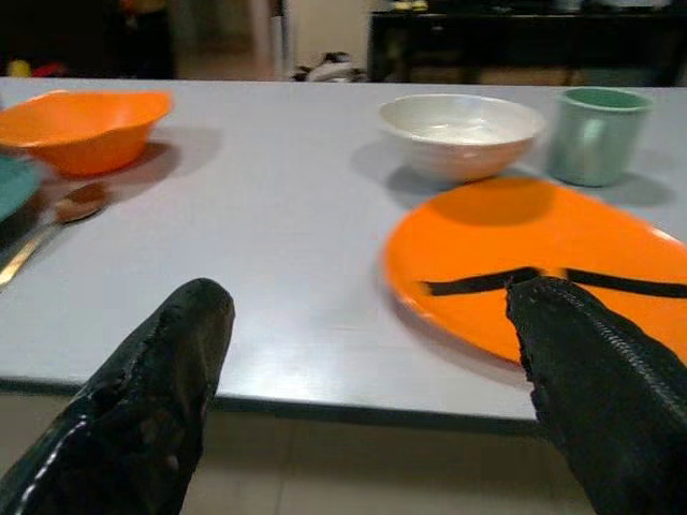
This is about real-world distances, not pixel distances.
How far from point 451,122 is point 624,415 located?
0.454 metres

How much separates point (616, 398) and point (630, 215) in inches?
14.00

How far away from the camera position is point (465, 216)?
37.3 centimetres

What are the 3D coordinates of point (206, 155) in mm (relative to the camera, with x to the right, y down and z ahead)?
(-158, -115, 505)

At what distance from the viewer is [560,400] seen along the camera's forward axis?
8.0 cm

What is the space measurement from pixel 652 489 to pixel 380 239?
0.296m

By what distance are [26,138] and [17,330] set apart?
281 mm

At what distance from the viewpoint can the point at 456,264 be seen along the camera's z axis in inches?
12.66

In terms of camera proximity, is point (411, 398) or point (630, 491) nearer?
point (630, 491)

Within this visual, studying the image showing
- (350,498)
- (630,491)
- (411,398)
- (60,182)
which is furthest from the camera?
(350,498)

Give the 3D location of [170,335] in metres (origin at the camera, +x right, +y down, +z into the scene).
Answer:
(-0.029, 0.014, 0.074)

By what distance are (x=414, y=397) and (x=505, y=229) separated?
7.41 inches

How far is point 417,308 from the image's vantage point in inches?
10.43

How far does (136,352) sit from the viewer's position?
6.7 centimetres

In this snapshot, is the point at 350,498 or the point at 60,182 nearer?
the point at 60,182

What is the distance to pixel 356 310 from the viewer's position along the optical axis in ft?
0.944

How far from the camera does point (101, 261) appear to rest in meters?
0.336

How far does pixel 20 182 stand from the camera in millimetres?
382

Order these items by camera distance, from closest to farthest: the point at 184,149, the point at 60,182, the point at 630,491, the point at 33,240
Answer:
the point at 630,491 < the point at 33,240 < the point at 60,182 < the point at 184,149

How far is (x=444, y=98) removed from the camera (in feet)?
1.572

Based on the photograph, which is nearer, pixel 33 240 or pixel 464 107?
pixel 33 240

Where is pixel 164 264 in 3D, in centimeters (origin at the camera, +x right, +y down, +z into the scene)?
(-13.6, 0.8, 33.3)

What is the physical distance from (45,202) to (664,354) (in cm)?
47.2
